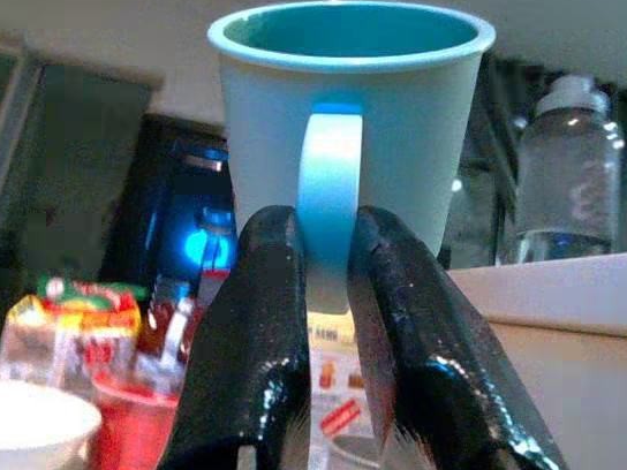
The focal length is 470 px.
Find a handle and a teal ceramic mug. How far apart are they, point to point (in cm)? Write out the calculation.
Handle: pixel (333, 139), depth ≈ 9.7 cm
Teal ceramic mug: pixel (348, 93), depth ≈ 10.7 cm
Difference in the image plane ≈ 1.3 cm
Depth difference = 10.7 - 9.7 = 1.0 cm
Total distance = sqrt(difference in the image plane^2 + depth difference^2) = sqrt(1.3^2 + 1.0^2) = 1.6 cm
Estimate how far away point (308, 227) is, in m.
0.092
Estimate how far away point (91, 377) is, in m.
0.505
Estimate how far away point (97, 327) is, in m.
0.528
